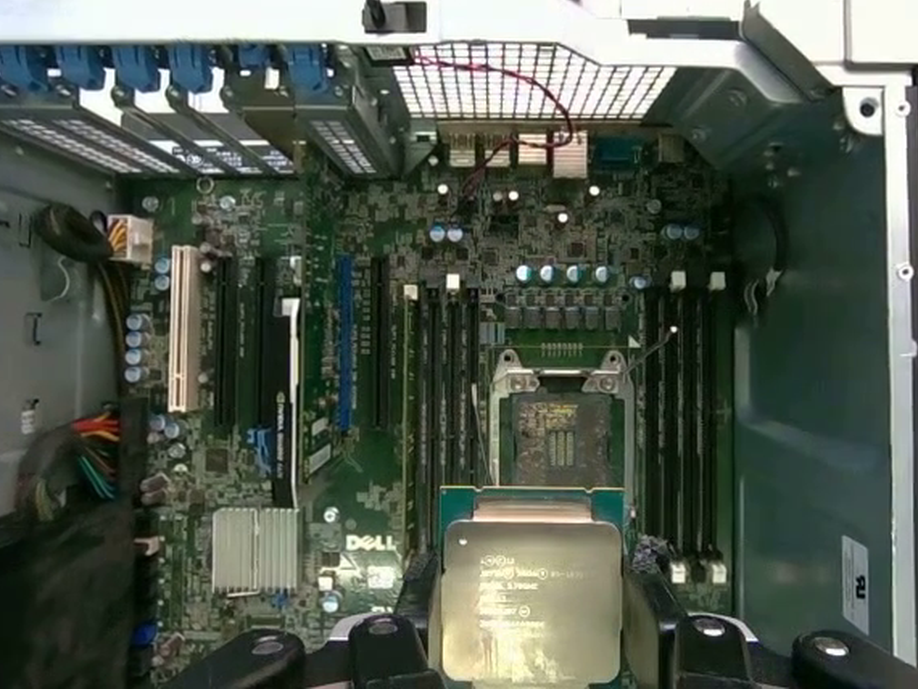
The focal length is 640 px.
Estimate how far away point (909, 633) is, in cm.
18.6
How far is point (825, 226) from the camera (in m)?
0.24
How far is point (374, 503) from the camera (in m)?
0.34
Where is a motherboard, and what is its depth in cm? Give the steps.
Pixel: (351, 346)
Edge pixels: (150, 424), (730, 365)
Size in pixels = sqrt((730 - 150)^2 + (424 - 365)^2) = 583 px
Actual size: about 30.5 cm
Distance = focal length * actual size / size in pixels = 640 * 30.5 / 583 = 33.5 cm
